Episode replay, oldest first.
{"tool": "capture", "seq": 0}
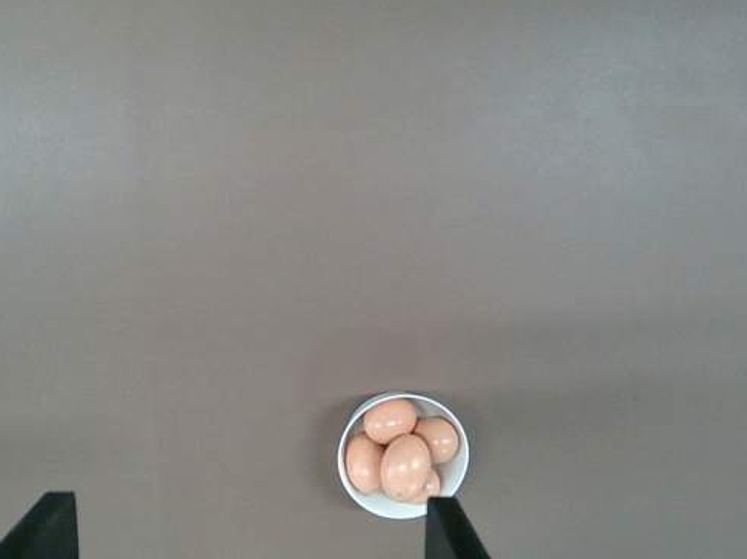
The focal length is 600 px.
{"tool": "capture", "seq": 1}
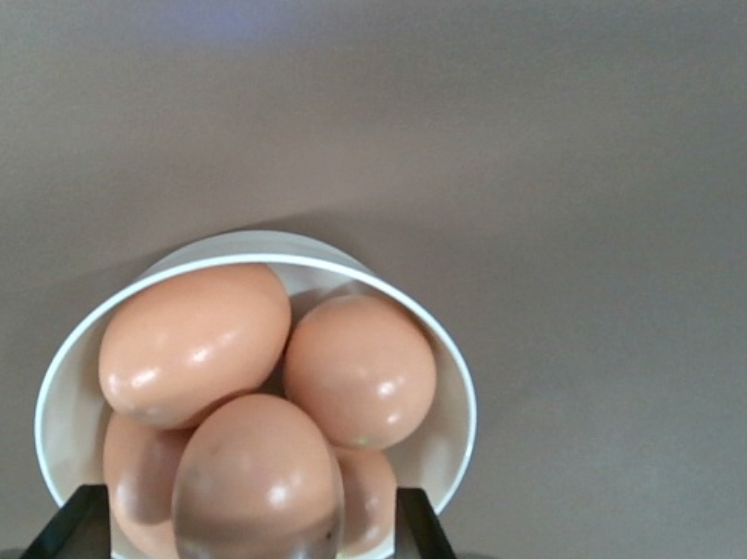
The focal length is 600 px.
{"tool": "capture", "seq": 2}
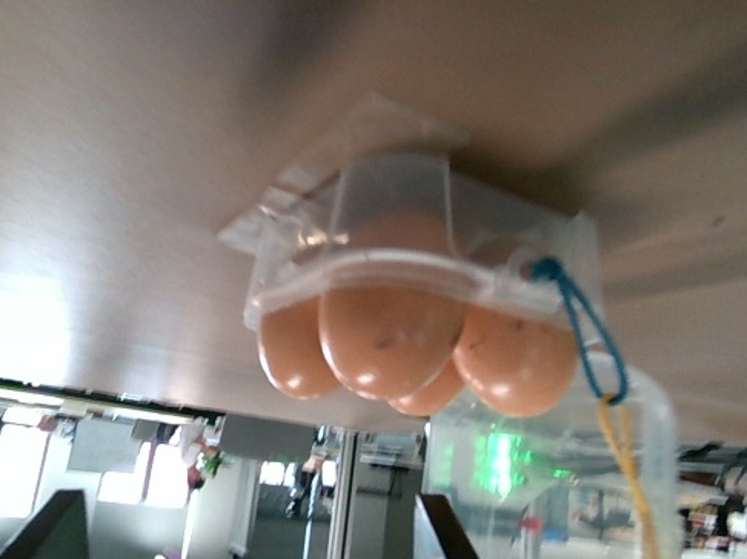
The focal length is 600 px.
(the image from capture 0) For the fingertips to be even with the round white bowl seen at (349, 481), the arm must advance thirty-six centimetres.
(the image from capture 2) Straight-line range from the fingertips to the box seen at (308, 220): nine centimetres.
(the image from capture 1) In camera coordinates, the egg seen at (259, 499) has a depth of fourteen centimetres.
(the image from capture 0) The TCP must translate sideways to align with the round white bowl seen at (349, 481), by six centimetres to the right.
